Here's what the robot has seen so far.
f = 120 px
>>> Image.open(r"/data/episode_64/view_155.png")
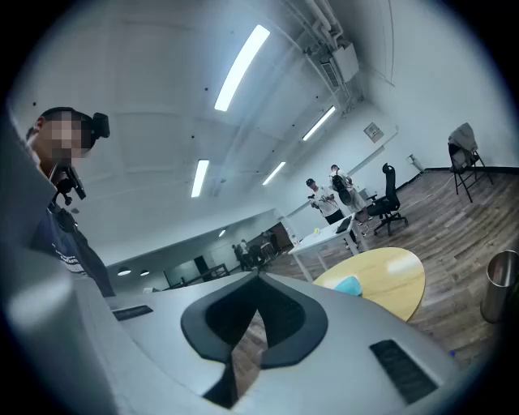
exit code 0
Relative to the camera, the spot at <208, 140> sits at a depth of 2.8 m.
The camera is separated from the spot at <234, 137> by 3.1 m.
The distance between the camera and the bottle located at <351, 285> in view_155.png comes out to 0.4 m.
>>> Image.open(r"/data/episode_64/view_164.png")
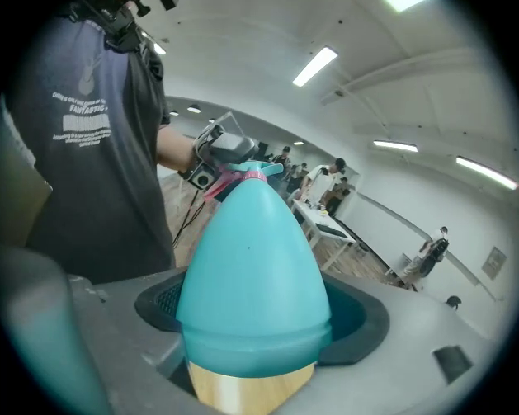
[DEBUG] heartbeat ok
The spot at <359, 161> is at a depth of 4.1 m.
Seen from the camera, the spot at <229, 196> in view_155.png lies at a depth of 5.3 m.
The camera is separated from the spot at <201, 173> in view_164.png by 0.2 m.
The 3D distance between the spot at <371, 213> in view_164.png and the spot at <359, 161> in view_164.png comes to 2.1 m.
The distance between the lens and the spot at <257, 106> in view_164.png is 3.1 m.
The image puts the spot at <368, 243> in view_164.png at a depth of 3.7 m.
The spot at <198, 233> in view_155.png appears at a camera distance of 4.0 m.
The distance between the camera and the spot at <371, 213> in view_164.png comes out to 3.8 m.
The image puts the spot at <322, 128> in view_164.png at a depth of 3.5 m.
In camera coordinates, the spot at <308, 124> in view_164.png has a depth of 3.5 m.
